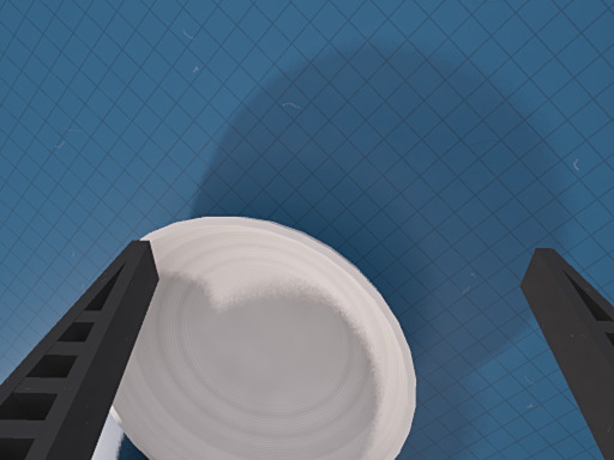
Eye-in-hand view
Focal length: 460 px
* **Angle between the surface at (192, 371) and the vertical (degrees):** 64 deg
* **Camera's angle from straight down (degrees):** 22 deg
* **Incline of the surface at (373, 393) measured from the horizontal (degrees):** 43 deg
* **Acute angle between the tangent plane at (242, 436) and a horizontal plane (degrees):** 37 deg
